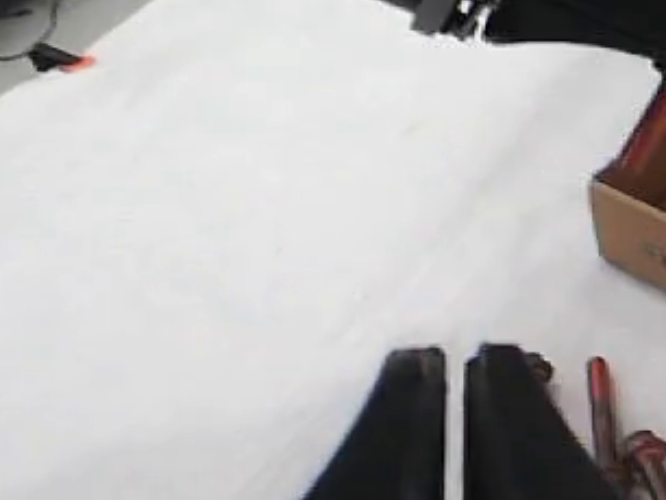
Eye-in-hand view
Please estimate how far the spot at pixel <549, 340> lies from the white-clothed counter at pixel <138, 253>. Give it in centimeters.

25.2 cm

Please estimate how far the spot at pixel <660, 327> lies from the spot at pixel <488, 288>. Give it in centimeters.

8.8 cm

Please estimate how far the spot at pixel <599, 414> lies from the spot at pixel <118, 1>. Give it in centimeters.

227.0 cm

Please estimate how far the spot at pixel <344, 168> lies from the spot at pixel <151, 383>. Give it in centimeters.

16.7 cm

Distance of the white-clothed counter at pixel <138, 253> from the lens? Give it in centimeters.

62.7 cm

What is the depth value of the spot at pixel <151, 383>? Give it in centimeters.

54.9 cm

